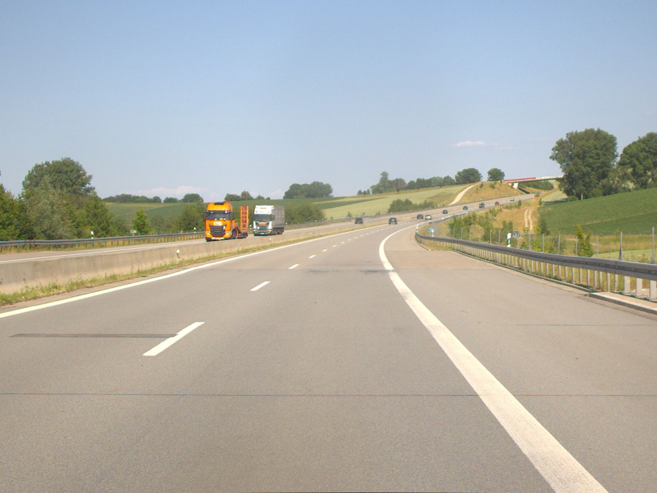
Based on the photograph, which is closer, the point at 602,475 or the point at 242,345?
the point at 602,475

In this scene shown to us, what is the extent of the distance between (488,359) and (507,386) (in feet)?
9.20

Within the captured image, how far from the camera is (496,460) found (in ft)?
30.5

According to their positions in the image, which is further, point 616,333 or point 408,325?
point 408,325

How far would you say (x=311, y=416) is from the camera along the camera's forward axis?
1152cm

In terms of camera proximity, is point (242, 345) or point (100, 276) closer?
point (242, 345)

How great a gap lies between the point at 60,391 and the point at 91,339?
586 centimetres

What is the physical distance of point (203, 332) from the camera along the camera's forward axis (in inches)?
795

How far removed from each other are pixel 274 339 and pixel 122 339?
80.3 inches

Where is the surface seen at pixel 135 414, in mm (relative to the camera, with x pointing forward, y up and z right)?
(11564, -1366, -1579)

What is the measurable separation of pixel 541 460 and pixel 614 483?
0.96 m

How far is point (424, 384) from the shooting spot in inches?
547

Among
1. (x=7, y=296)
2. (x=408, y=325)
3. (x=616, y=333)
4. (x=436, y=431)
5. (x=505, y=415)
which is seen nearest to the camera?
(x=436, y=431)

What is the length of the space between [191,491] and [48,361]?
26.8 ft

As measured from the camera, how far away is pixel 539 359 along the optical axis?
16.3 meters

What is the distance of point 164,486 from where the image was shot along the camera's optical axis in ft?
27.5

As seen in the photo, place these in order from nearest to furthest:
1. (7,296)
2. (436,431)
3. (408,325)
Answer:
(436,431) < (408,325) < (7,296)

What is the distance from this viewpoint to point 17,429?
10.6m

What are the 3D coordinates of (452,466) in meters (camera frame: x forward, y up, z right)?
(9.02, -1.41, 0.80)

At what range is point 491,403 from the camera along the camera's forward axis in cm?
1225

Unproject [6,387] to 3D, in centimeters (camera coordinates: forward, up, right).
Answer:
(1338, -132, -305)

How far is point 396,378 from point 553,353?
11.1 feet

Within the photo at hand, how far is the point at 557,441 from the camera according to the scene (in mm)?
10133
